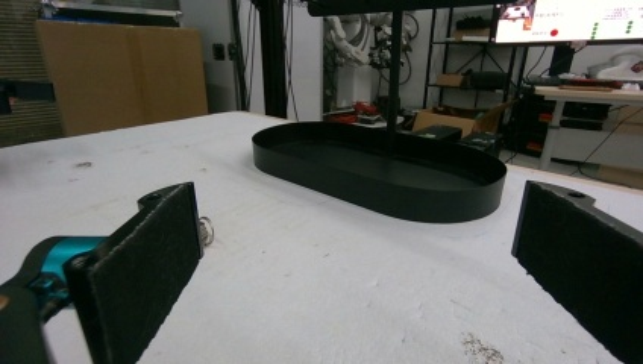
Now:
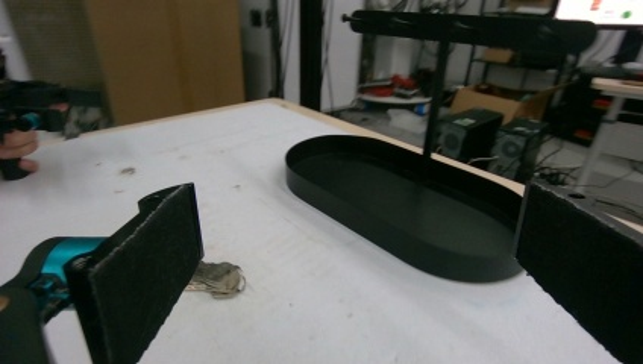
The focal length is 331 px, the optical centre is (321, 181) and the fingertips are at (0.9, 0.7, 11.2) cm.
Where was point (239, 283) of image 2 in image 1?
[206, 238]
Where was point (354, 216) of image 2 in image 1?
[324, 177]
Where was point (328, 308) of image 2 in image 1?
[303, 251]
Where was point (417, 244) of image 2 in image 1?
[390, 191]
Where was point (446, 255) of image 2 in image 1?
[419, 196]
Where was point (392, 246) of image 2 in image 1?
[365, 201]
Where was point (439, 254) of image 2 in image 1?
[411, 195]
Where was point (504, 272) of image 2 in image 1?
[477, 211]
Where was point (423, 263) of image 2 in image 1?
[397, 211]
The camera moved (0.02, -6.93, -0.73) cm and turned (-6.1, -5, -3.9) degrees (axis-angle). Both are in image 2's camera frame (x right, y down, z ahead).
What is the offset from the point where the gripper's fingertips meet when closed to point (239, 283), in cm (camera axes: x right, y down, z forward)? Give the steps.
Match in image 1: (206, 238)
Lens distortion: small
Without the rotation = (206, 238) rotated by (6.1, 5, 3.9) degrees = (236, 195)
Parallax in y = 195 - 283 = -88 px
Pixels from centre = 195 - 181 = 14 px
Depth = (focal length * move down - pixels from centre * move ahead) / parallax = (331 * (-6.93) - 14 * (-0.73)) / (-88) = (-2293.83 - (-10.22)) / (-88) = -2283.61 / (-88) = 26.0 cm
Right of the camera = (x - centre x) * depth / focal length = (239 - 321) * 26.0 / 331 = -6.4 cm
Down from the camera = (y - centre y) * depth / focal length = (283 - 181) * 26.0 / 331 = 8.0 cm
From the fingertips = (right, down, depth) - fingertips = (-6.4, 8.0, 26.0) - (0.9, 0.7, 11.2) = (-7.3, 7.3, 14.8) cm
Would closing now pinch that exact spot? no
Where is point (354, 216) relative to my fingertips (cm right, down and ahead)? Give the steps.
Match in image 1: (324, 177)
Lens distortion: small
Without the rotation = (324, 177) rotated by (6.1, 5, 3.9) degrees = (355, 143)
Parallax in y = 143 - 216 = -73 px
Pixels from centre = 143 - 181 = -38 px
Depth = (focal length * move down - pixels from centre * move ahead) / parallax = (331 * (-6.93) - (-38) * (-0.73)) / (-73) = (-2293.83 - 27.74) / (-73) = -2321.57 / (-73) = 31.8 cm
Right of the camera = (x - centre x) * depth / focal length = (354 - 321) * 31.8 / 331 = 3.2 cm
Down from the camera = (y - centre y) * depth / focal length = (216 - 181) * 31.8 / 331 = 3.4 cm
From the fingertips = (right, down, depth) - fingertips = (3.2, 3.4, 31.8) - (0.9, 0.7, 11.2) = (2.3, 2.7, 20.6) cm
Would closing now pinch that exact spot? no
